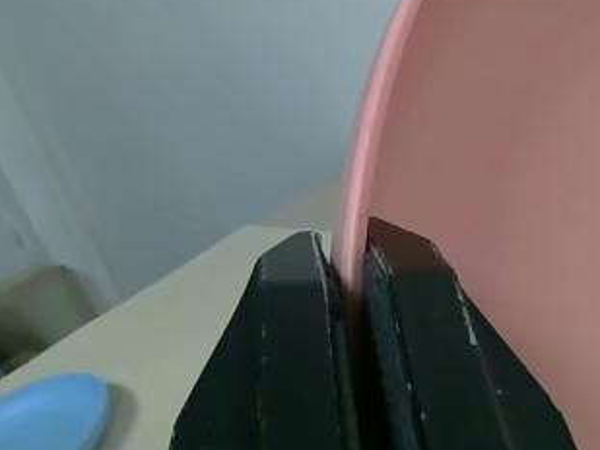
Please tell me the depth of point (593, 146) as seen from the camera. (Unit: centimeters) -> The depth is 13.7 cm.
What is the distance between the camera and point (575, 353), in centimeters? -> Close to 12.9 cm.
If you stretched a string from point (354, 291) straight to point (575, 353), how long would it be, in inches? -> 2.5 in or so.
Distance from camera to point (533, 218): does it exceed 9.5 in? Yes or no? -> no
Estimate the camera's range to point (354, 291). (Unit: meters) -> 0.083 m.
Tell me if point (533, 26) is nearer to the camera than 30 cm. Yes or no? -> yes
